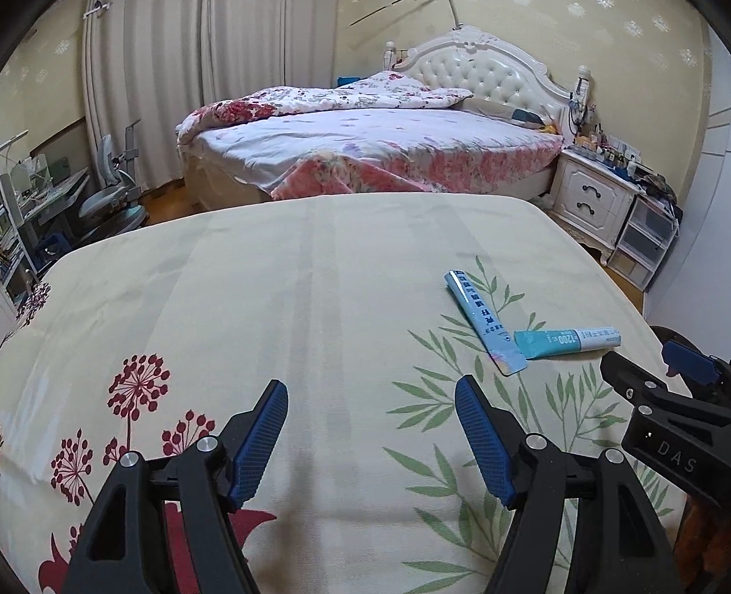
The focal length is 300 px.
Operator: Give me the depth of the spot at pixel (544,316). No need to be exact.
Robot: Approximately 20 cm.
Operator: camera to the spot at pixel (377,187) distance pls
No need to be exact.
Robot: Approximately 55 cm.
Operator: Which is farther away in this picture, the spot at pixel (395,212) or the spot at pixel (196,114)?
Robot: The spot at pixel (196,114).
Operator: Based on this photo, what's the distance between the spot at pixel (377,187) and the spot at pixel (558,417)? No need to be exact.
Robot: Approximately 51 cm.
Operator: Which is further off, the spot at pixel (564,489) or the spot at pixel (558,417)?
Robot: The spot at pixel (558,417).
Operator: From the camera, how far is the spot at pixel (317,415)? No need to be exact.
Robot: Approximately 14 cm.
Operator: How far do you reckon the spot at pixel (196,114) is from the spot at pixel (395,212)? No need to be exact.
Robot: Approximately 153 cm.
